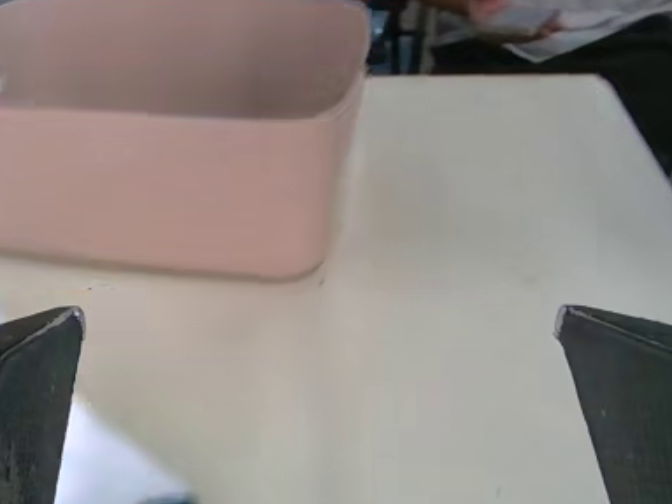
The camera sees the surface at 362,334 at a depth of 33 cm.
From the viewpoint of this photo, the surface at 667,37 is 98 cm away.
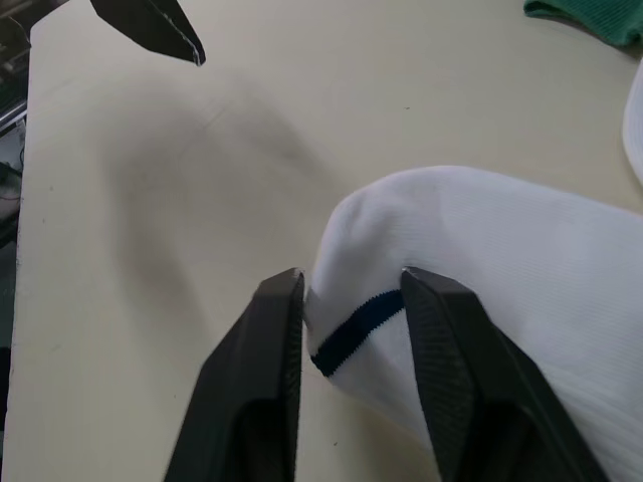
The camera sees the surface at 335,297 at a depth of 10 cm.
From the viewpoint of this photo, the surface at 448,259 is 10 cm away.
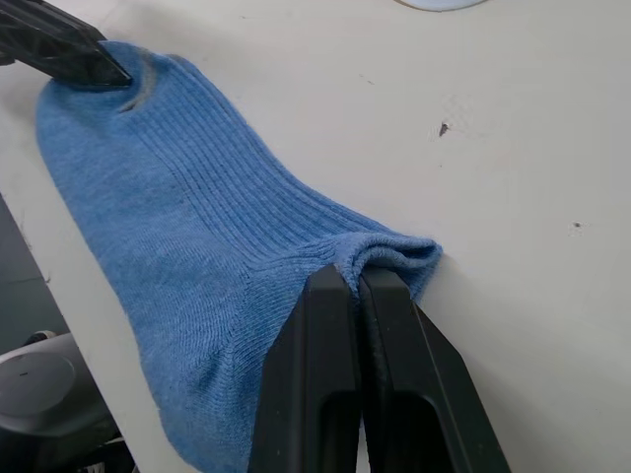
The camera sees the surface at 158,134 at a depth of 18 cm.
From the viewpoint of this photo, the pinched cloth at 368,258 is 9 cm away.
